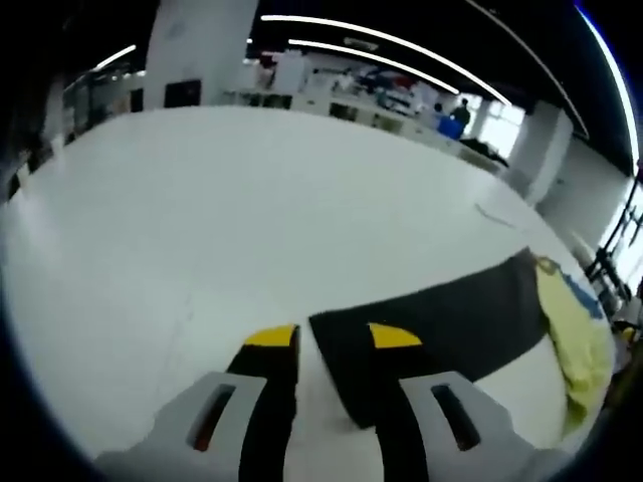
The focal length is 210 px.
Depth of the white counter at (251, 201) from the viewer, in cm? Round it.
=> about 23 cm
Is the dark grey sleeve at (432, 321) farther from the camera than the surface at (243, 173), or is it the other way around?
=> the surface at (243, 173)
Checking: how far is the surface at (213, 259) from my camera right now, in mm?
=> about 158 mm
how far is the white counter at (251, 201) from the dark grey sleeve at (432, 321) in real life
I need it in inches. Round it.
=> about 9 in
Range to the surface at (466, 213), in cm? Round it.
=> about 35 cm
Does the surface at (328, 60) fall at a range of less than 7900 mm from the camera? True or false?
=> true
